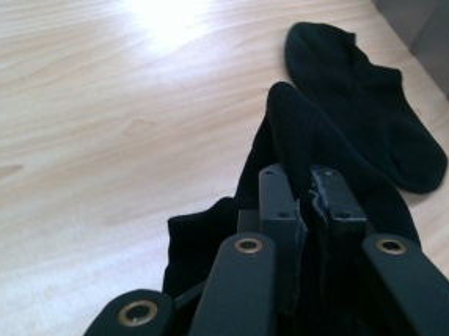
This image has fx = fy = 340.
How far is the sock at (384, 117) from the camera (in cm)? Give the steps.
Physical size ≈ 17.2 cm
Edges: (296, 24), (441, 177)
Apparent size = √((441 − 296)² + (177 − 24)²) = 211 px
Distance from the camera = focal length × physical size ÷ apparent size = 340 × 17.2 ÷ 211 = 27.7 cm
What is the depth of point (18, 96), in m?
0.223
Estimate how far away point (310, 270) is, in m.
0.091
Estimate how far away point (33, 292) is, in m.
0.179
